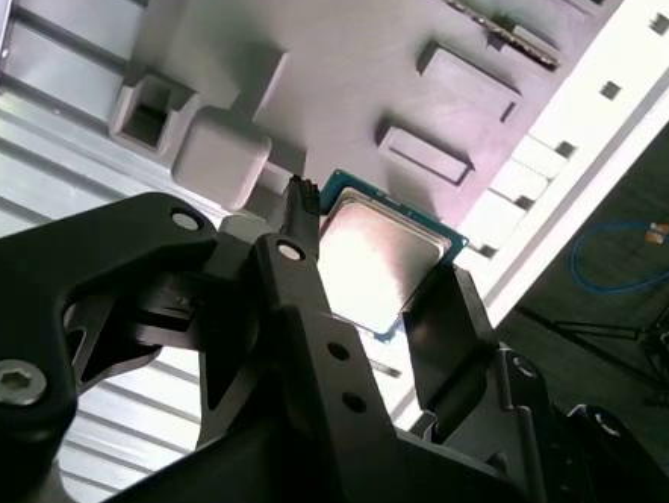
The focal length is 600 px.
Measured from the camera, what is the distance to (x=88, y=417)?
0.481 meters

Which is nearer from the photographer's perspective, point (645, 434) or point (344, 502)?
point (344, 502)

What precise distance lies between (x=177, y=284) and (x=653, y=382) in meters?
1.629

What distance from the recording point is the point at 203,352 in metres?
0.117

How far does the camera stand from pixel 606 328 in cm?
145.0

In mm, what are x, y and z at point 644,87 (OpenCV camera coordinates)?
(177, -94, 349)

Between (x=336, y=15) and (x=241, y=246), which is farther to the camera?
(x=336, y=15)

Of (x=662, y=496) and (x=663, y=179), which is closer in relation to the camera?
(x=662, y=496)

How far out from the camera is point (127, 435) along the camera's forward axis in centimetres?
49.0

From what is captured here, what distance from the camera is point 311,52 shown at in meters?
0.334

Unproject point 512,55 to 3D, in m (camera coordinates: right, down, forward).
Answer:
(0.090, -0.099, 0.312)

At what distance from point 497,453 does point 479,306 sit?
0.048 meters

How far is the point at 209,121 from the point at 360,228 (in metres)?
0.085

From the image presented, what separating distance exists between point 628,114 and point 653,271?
1.186m

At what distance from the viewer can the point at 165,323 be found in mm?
113

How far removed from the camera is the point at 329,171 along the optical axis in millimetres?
368

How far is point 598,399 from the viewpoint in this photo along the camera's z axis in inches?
61.13

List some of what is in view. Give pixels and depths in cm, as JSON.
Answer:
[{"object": "cpu", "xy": [379, 253], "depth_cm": 15.8}, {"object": "grey moulded holder tray", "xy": [345, 38], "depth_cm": 33.0}]
